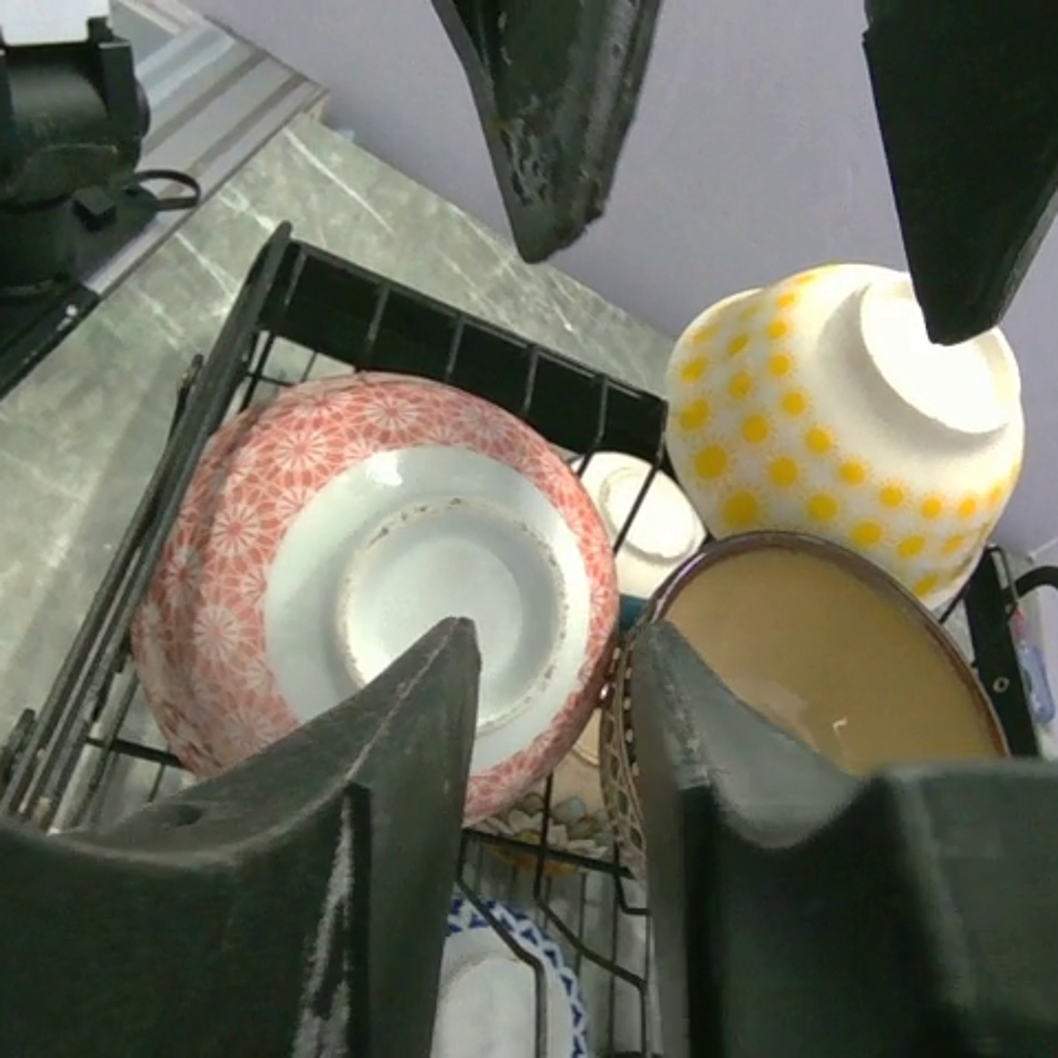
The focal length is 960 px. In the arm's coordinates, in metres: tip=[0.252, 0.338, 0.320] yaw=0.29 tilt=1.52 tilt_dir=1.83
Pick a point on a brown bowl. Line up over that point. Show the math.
Brown bowl: pixel (805, 627)
Where the gripper would land: (189, 991)
Error right in the image ≈ 0.103 m
Error up in the image ≈ 0.060 m
Image right, in the arm's axes = (cos(yaw), sin(yaw)) = (cos(0.29), sin(0.29)) = (0.958, 0.286)
Image up, in the arm's axes = (-sin(yaw), cos(yaw)) = (-0.286, 0.958)
Move = error right × image right + error up × image up = 0.103 × (0.958, 0.286) + 0.060 × (-0.286, 0.958) = (0.082, 0.087) m
New position = tip + move = (0.252, 0.338) + (0.082, 0.087) = (0.334, 0.425) m
Distance to move = √(0.082² + 0.087²) = 0.120 m
Already lined up (within 0.02 m)? 0.120 ≥ 0.02, so no
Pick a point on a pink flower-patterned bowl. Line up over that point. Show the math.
Pink flower-patterned bowl: pixel (384, 512)
Where the gripper would land: (189, 991)
Error right in the image ≈ -0.021 m (measured parallel to the ground, though from here the point appears right of the landing spot)
Error up in the image ≈ 0.041 m
Image right, in the arm's axes = (cos(yaw), sin(yaw)) = (cos(0.29), sin(0.29)) = (0.958, 0.286)
Image up, in the arm's axes = (-sin(yaw), cos(yaw)) = (-0.286, 0.958)
Move = error right × image right + error up × image up = -0.021 × (0.958, 0.286) + 0.041 × (-0.286, 0.958) = (-0.032, 0.033) m
New position = tip + move = (0.252, 0.338) + (-0.032, 0.033) = (0.220, 0.371) m
Distance to move = √((-0.032)² + 0.033²) = 0.046 m
Already lined up (within 0.02 m)? 0.046 ≥ 0.02, so no
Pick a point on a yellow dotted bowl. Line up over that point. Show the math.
Yellow dotted bowl: pixel (845, 424)
Where the gripper would land: (189, 991)
Error right in the image ≈ 0.094 m
Error up in the image ≈ 0.100 m
Image right, in the arm's axes = (cos(yaw), sin(yaw)) = (cos(0.29), sin(0.29)) = (0.958, 0.286)
Image up, in the arm's axes = (-sin(yaw), cos(yaw)) = (-0.286, 0.958)
Move = error right × image right + error up × image up = 0.094 × (0.958, 0.286) + 0.100 × (-0.286, 0.958) = (0.061, 0.123) m
New position = tip + move = (0.252, 0.338) + (0.061, 0.123) = (0.313, 0.461) m
Distance to move = √(0.061² + 0.123²) = 0.137 m
Already lined up (within 0.02 m)? 0.137 ≥ 0.02, so no
